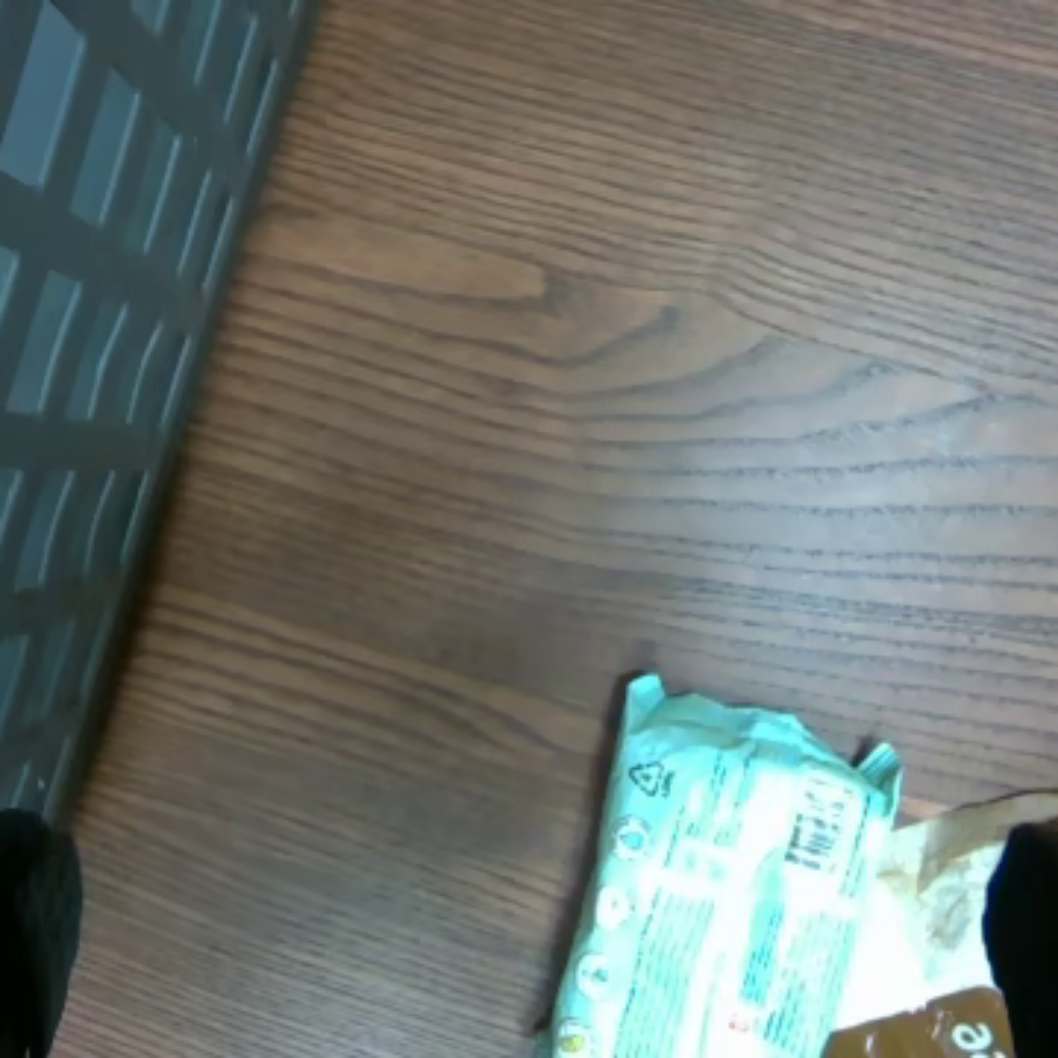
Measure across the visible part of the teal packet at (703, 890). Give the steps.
True size ≈ 7.0 cm
Edge pixels: (599, 865), (856, 928)
Size in pixels = √((856 − 599)² + (928 − 865)²) = 265 px
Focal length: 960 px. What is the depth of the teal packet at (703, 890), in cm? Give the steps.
Depth = focal length × true size / size in pixels = 960 × 7.0 / 265 = 25.4 cm
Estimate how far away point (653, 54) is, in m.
0.28
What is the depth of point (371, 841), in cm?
28.9
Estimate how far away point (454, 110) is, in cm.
28.2
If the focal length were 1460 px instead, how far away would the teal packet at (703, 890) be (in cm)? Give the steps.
Depth = focal length × true size / size in pixels = 1460 × 7.0 / 265 = 38.6 cm
